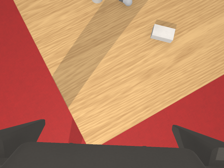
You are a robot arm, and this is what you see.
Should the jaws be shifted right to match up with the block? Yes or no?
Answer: yes
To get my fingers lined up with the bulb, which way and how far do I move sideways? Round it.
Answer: Best guess: 4 cm to the right.
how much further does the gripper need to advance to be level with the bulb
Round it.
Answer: About 34 cm along the axis.
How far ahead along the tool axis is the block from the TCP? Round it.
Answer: Around 30 cm to go.
